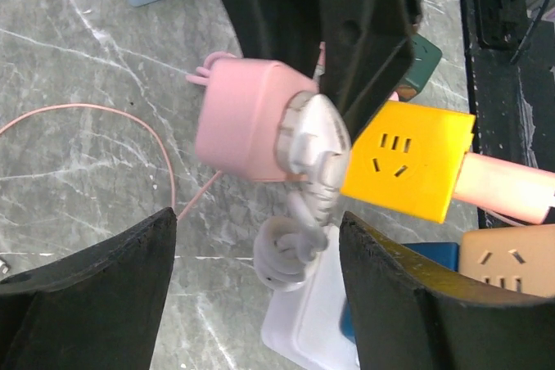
Query: Which way across the photo must the yellow plastic cube socket be dragged so that it reaches the pink plug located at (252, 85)? Answer right or left.
Result: left
Query: To get to the yellow plastic cube socket, what vertical direction in the photo does the pink plug need to move in?
Result: down
Query: Looking at the pink plug, would the yellow plastic cube socket have to come closer to the camera or go farther from it to end up there?
Result: closer
